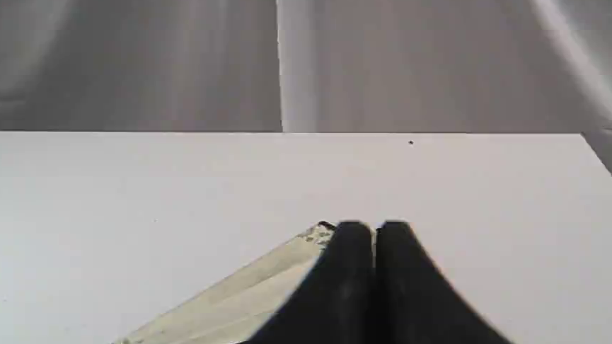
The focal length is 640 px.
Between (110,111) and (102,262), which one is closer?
(102,262)

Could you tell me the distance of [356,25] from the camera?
1326 mm

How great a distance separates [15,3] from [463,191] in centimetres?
119.6

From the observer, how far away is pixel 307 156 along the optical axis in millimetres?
649

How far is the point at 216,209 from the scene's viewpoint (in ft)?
1.865

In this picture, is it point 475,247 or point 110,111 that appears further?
point 110,111

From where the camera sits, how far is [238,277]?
0.476 m

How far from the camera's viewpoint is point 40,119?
1.553m

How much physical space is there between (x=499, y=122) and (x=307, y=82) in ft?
1.443

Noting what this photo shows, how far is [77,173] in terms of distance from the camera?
0.643 m

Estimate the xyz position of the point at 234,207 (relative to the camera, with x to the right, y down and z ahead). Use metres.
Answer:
(-0.061, 0.030, 0.569)

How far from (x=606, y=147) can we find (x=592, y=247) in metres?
1.041

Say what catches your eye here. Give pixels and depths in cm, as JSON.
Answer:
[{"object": "fan", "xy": [222, 311], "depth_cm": 44.4}]

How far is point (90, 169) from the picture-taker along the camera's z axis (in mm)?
648

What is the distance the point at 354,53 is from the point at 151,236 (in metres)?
0.901

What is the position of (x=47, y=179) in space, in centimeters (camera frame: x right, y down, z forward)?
(-24.0, 0.5, 63.5)

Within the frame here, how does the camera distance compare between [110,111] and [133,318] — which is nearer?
[133,318]

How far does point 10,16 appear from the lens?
1.435 metres
